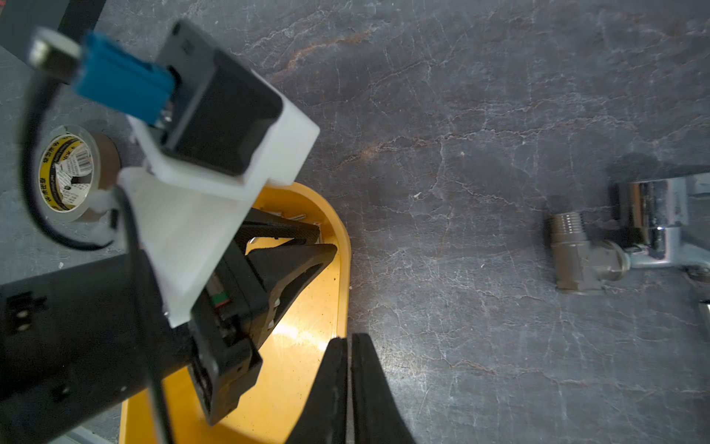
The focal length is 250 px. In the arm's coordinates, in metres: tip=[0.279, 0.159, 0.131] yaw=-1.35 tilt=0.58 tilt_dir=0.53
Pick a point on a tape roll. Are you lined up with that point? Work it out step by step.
Tape roll: pixel (80, 162)
Spot straight below the gripper: (379, 291)
Offset right in the image ~ -0.333 m
Offset up in the image ~ 0.120 m
Image right, in the arm's axes = (cos(yaw), sin(yaw)) = (cos(-1.35), sin(-1.35)) = (0.219, -0.976)
Image up, in the arm's axes = (-sin(yaw), cos(yaw)) = (0.976, 0.219)
Move = offset right * image right + offset up * image up = -0.333 * (0.219, -0.976) + 0.120 * (0.976, 0.219) = (0.044, 0.351) m
Target = tip + move = (0.279, 0.159) + (0.044, 0.351) = (0.323, 0.510) m
Length of the move = sqrt(0.044**2 + 0.351**2) = 0.354 m
Lined up (within 0.02 m)? 0.354 >= 0.02, so no
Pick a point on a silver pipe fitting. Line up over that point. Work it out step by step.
Silver pipe fitting: pixel (588, 262)
Spot straight below the gripper: (379, 291)
Offset right in the image ~ 0.141 m
Offset up in the image ~ 0.028 m
Image right, in the arm's axes = (cos(yaw), sin(yaw)) = (cos(-1.35), sin(-1.35)) = (0.219, -0.976)
Image up, in the arm's axes = (-sin(yaw), cos(yaw)) = (0.976, 0.219)
Move = offset right * image right + offset up * image up = 0.141 * (0.219, -0.976) + 0.028 * (0.976, 0.219) = (0.058, -0.131) m
Target = tip + move = (0.279, 0.159) + (0.058, -0.131) = (0.337, 0.028) m
Length of the move = sqrt(0.058**2 + (-0.131)**2) = 0.143 m
Lined up to begin with (within 0.02 m)? 0.143 >= 0.02, so no
